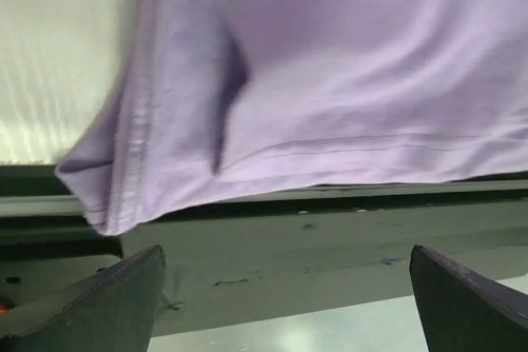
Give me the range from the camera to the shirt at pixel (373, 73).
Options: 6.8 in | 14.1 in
6.8 in
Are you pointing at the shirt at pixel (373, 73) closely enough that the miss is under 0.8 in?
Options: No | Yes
No
